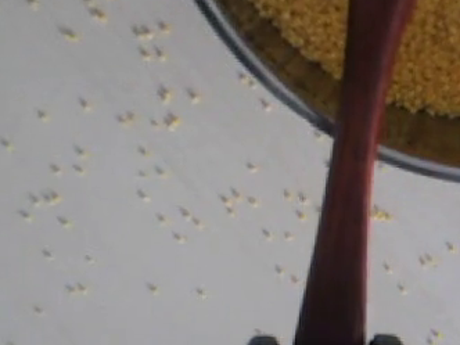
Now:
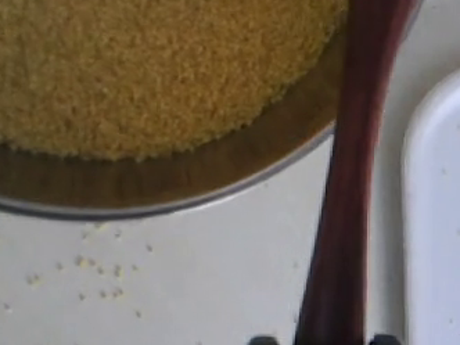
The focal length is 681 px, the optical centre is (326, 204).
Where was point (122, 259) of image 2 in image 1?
out of view
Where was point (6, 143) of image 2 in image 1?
[424, 108]
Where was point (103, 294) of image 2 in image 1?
out of view
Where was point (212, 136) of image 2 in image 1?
out of view
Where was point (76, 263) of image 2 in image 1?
out of view
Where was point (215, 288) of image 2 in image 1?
out of view
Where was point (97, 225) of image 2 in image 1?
out of view
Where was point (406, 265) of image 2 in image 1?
out of view
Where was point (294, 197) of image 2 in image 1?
out of view
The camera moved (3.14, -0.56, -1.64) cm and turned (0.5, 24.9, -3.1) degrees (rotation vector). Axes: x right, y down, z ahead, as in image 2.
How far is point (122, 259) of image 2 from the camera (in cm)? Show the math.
In image 1: out of view, so can't triangulate
Depth ≈ 22.5 cm
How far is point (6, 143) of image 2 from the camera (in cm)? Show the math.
In image 1: (424, 108)
Lens distortion: small
With the camera's turn undone = (424, 108) rotated by (-0.5, -24.9, 3.1) degrees = (127, 109)
Parallax in x = 127 − 6 = 121 px
Pixels from centre = 127 − 326 = -199 px
Depth = (focal length × move right − pixels from centre × move ahead) ÷ parallax = (681 × 3.14 − (-199) × (-1.64)) ÷ 121 = (2138.34 − 326.36) ÷ 121 = 1811.98 ÷ 121 = 15.0 cm
